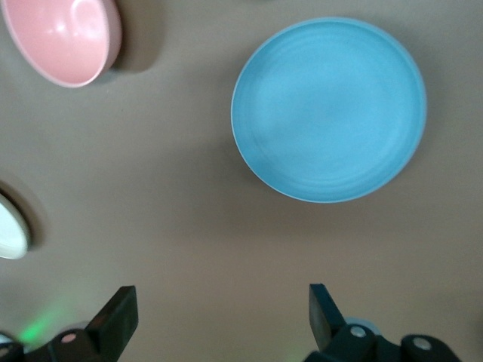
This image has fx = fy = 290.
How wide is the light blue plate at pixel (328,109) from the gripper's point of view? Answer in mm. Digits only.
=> 209
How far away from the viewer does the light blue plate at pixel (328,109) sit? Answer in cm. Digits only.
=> 32.8
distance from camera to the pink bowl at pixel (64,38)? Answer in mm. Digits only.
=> 365
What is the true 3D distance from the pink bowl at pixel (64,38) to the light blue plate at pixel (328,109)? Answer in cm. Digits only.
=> 33.9
